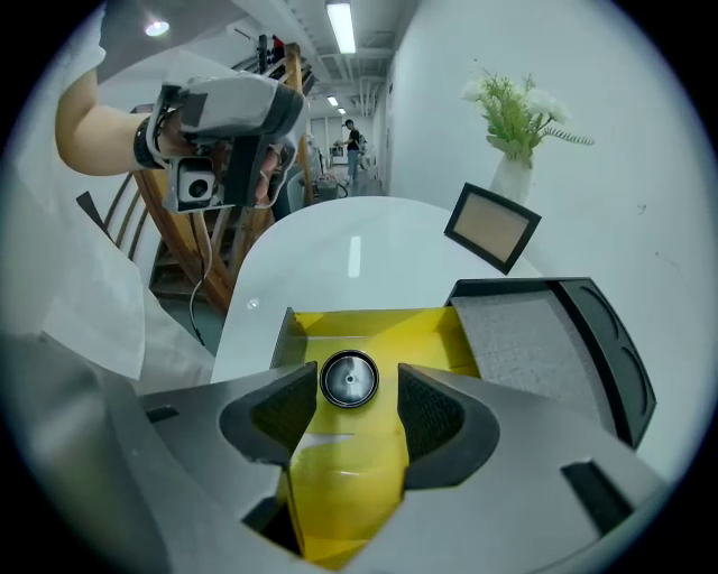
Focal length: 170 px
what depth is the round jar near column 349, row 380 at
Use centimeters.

I'd estimate 13.2 cm.

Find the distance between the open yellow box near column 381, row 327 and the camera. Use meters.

That's 0.164 m.

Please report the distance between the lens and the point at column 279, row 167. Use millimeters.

Roughly 107 mm from the viewpoint.

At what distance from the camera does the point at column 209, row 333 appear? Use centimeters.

90.9 cm, roughly.

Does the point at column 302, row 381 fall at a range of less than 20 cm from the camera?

yes

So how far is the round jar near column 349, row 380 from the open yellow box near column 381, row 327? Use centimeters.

About 5.9 cm, straight-line.

